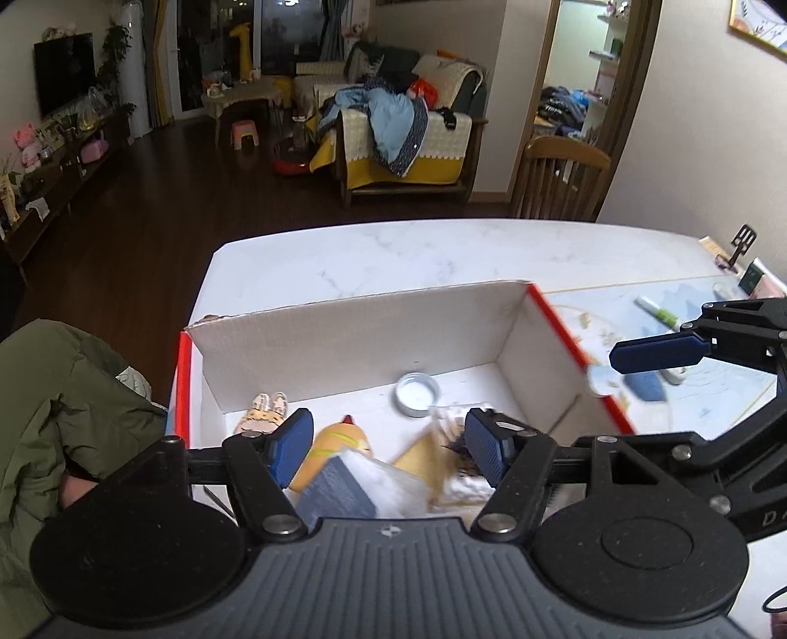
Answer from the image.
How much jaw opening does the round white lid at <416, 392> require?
approximately 4.3 centimetres
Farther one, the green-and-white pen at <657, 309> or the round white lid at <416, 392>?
the green-and-white pen
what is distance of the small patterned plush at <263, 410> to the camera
approximately 27.9 centimetres
